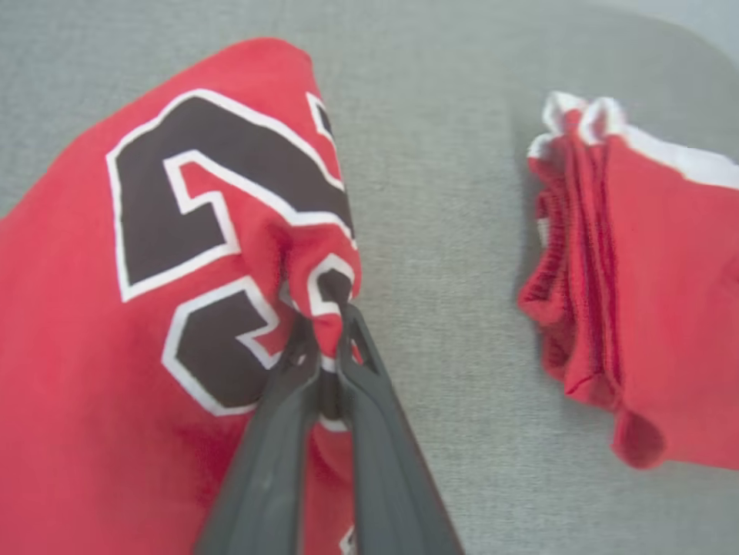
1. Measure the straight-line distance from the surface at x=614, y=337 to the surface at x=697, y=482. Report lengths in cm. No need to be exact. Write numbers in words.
Twelve centimetres
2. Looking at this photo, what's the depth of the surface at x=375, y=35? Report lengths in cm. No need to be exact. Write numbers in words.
Twenty-three centimetres
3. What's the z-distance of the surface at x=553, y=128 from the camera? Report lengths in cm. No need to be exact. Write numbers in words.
Twenty centimetres
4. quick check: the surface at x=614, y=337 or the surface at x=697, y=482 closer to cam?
The surface at x=614, y=337
